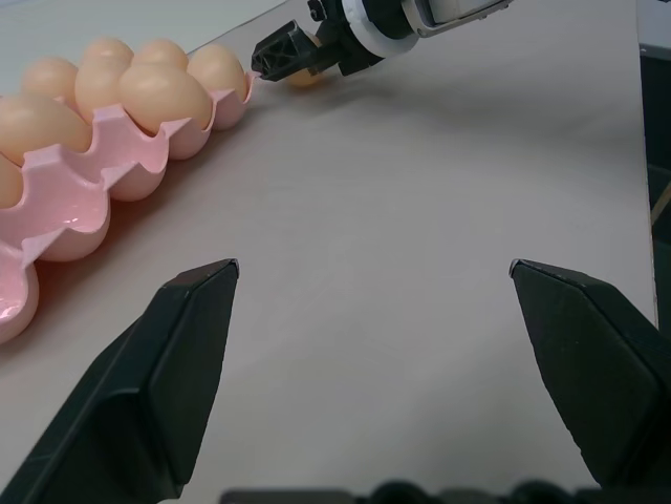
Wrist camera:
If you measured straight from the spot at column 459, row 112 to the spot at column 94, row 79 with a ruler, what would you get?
232 mm
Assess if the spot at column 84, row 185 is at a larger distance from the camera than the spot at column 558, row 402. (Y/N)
Y
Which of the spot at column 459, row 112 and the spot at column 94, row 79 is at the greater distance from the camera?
the spot at column 459, row 112
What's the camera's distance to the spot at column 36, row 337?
166 mm
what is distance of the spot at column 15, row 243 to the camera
173 mm
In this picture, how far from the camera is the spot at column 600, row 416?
70 mm
